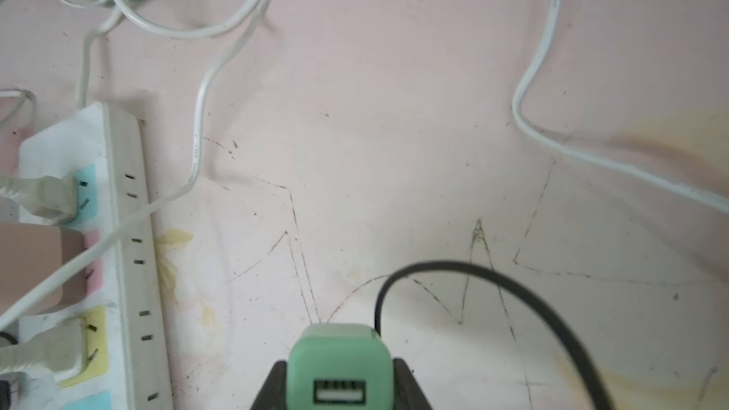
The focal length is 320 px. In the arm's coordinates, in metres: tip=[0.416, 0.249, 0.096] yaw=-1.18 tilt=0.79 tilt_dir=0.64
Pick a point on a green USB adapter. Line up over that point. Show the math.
Green USB adapter: pixel (338, 409)
Spot straight below the gripper: (337, 379)
Error right in the picture ≈ 0.006 m
Error up in the picture ≈ -0.002 m
Picture right, in the arm's axes = (cos(yaw), sin(yaw)) = (cos(-1.18), sin(-1.18)) = (0.381, -0.925)
Picture up, in the arm's axes = (-sin(yaw), cos(yaw)) = (0.925, 0.381)
Move = error right · picture right + error up · picture up = 0.006 · (0.381, -0.925) + (-0.002) · (0.925, 0.381) = (0.000, -0.006) m
Goal = tip + move = (0.416, 0.249) + (0.000, -0.006) = (0.416, 0.243) m
Length of the move = √(0.000² + (-0.006)²) = 0.006 m
Lined up already (within 0.02 m)? 0.006 < 0.02, so yes
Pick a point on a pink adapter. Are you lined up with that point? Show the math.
Pink adapter: pixel (7, 269)
Spot straight below the gripper: (337, 379)
Error right in the picture ≈ -0.164 m
Error up in the picture ≈ 0.033 m
Picture right, in the arm's axes = (cos(yaw), sin(yaw)) = (cos(-1.18), sin(-1.18)) = (0.381, -0.925)
Picture up, in the arm's axes = (-sin(yaw), cos(yaw)) = (0.925, 0.381)
Move = error right · picture right + error up · picture up = -0.164 · (0.381, -0.925) + 0.033 · (0.925, 0.381) = (-0.032, 0.164) m
Goal = tip + move = (0.416, 0.249) + (-0.032, 0.164) = (0.384, 0.413) m
Length of the move = √((-0.032)² + 0.164²) = 0.167 m
Lined up (within 0.02 m)? 0.167 ≥ 0.02, so no
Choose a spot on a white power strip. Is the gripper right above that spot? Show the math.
White power strip: pixel (131, 261)
Spot straight below the gripper: (337, 379)
Error right in the picture ≈ -0.138 m
Error up in the picture ≈ 0.041 m
Picture right, in the arm's axes = (cos(yaw), sin(yaw)) = (cos(-1.18), sin(-1.18)) = (0.381, -0.925)
Picture up, in the arm's axes = (-sin(yaw), cos(yaw)) = (0.925, 0.381)
Move = error right · picture right + error up · picture up = -0.138 · (0.381, -0.925) + 0.041 · (0.925, 0.381) = (-0.015, 0.143) m
Goal = tip + move = (0.416, 0.249) + (-0.015, 0.143) = (0.401, 0.392) m
Length of the move = √((-0.015)² + 0.143²) = 0.144 m
Lined up (within 0.02 m)? 0.144 ≥ 0.02, so no
